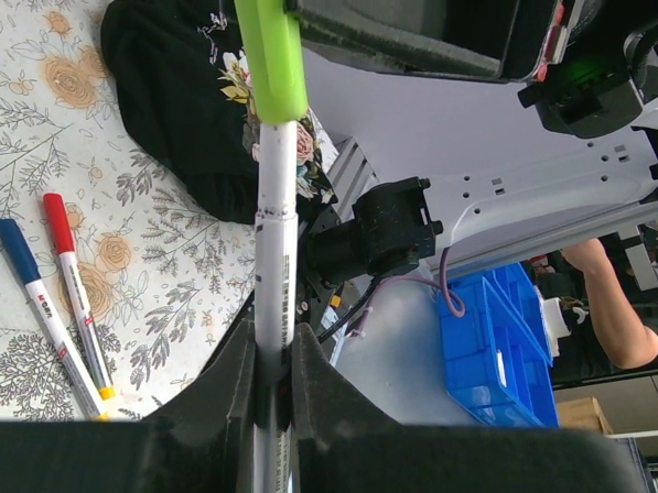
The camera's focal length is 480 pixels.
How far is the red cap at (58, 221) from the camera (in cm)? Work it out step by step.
Physical size ≈ 4.1 cm
Edges: (51, 192), (66, 251)
Apparent size = √((66 − 51)² + (251 − 192)²) = 61 px
Distance = focal length × physical size / apparent size = 480 × 4.1 / 61 = 32.3 cm
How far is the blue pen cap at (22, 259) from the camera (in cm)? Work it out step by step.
Physical size ≈ 4.2 cm
Edges: (2, 219), (33, 281)
Apparent size = √((33 − 2)² + (281 − 219)²) = 69 px
Distance = focal length × physical size / apparent size = 480 × 4.2 / 69 = 29.2 cm
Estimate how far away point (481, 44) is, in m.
0.129
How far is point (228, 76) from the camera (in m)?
0.493
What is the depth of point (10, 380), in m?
0.269
